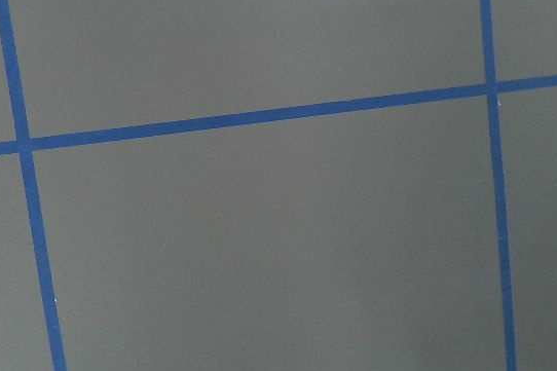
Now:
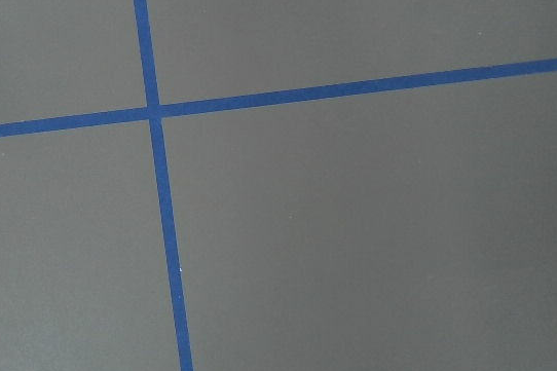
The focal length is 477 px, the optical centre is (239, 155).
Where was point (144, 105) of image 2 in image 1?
[13, 138]
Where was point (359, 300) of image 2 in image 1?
[232, 321]
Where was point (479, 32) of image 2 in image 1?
[338, 68]
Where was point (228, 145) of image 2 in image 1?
[101, 177]
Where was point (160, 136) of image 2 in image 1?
[32, 169]
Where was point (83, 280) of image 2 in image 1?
out of view
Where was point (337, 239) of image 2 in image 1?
[210, 265]
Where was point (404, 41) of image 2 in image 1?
[269, 77]
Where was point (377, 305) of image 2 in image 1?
[249, 325]
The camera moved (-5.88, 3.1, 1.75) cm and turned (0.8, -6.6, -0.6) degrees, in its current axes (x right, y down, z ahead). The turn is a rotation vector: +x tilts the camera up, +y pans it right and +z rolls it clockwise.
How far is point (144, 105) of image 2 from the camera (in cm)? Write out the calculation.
Same point in image 1: (13, 138)
Lens distortion: small
With the camera's turn undone = (13, 138) rotated by (-0.8, 6.6, 0.6) degrees = (77, 143)
Disparity in x = 77 - 144 = -67 px
Pixels from centre = 77 - 239 = -162 px
Depth = (focal length * move right - pixels from centre * move ahead) / disparity = (477 * (-5.88) - (-162) * 1.75) / (-67) = (-2804.76 - (-283.5)) / (-67) = -2521.26 / (-67) = 37.6 cm
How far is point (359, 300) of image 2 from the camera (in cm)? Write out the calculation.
Same point in image 1: (232, 321)
Lens distortion: small
With the camera's turn undone = (232, 321) rotated by (-0.8, 6.6, 0.6) degrees = (285, 330)
Disparity in x = 285 - 359 = -74 px
Pixels from centre = 285 - 239 = 46 px
Depth = (focal length * move right - pixels from centre * move ahead) / disparity = (477 * (-5.88) - 46 * 1.75) / (-74) = (-2804.76 - 80.5) / (-74) = -2885.26 / (-74) = 39.0 cm
